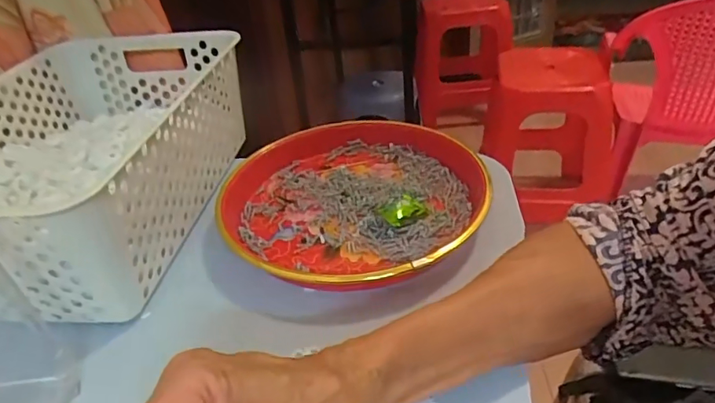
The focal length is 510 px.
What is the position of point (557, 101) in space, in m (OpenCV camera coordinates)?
(0.529, -0.265, 1.362)

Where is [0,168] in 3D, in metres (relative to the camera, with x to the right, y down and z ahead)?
(-0.294, -0.027, 0.424)

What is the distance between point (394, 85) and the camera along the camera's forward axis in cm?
219.4

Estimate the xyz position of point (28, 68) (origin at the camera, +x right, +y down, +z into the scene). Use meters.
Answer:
(-0.324, -0.131, 0.507)

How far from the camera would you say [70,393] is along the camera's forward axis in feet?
1.032

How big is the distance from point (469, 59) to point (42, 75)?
6.984 ft

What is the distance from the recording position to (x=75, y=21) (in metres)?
0.562

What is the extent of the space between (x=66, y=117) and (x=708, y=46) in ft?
4.109

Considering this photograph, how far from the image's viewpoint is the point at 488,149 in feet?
5.873

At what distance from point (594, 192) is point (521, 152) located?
36.9cm

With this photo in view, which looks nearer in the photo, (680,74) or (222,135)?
(222,135)

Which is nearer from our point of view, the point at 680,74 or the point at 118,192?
the point at 118,192

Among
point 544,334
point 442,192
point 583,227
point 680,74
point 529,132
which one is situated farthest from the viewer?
point 529,132

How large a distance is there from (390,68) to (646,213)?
2.028 meters

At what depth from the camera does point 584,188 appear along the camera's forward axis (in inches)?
58.29

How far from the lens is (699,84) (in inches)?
46.91

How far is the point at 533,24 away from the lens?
255.2cm

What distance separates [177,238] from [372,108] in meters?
1.895

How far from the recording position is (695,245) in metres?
0.288

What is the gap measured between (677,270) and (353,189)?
0.255 m

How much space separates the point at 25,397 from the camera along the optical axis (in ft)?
1.020

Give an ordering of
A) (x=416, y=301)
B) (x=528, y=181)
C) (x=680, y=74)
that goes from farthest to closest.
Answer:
(x=528, y=181) → (x=680, y=74) → (x=416, y=301)

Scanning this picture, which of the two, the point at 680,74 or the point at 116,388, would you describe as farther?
the point at 680,74
